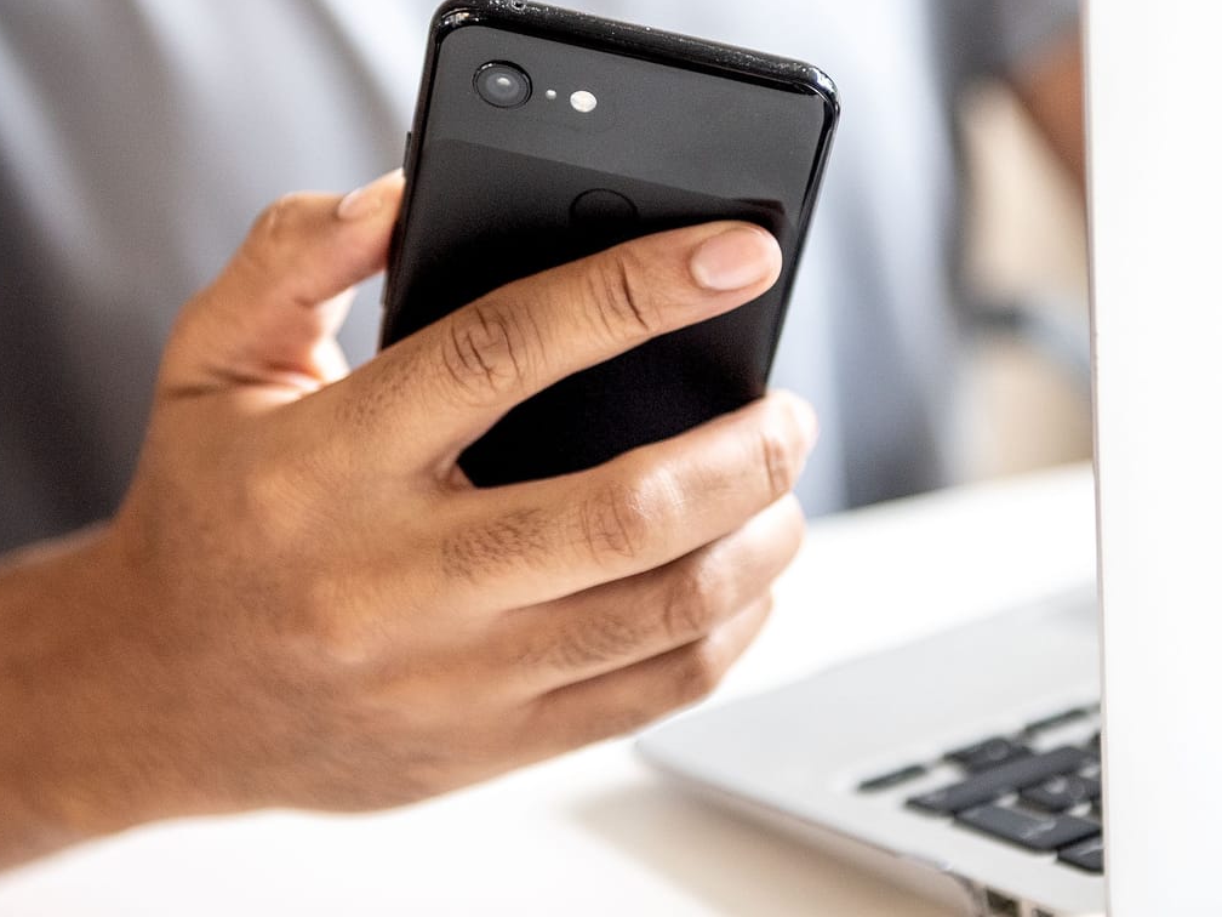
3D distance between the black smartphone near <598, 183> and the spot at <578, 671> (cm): 9
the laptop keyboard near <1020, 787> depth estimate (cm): 56
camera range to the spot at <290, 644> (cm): 53
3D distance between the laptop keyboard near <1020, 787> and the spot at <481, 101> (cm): 17
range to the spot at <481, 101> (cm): 51
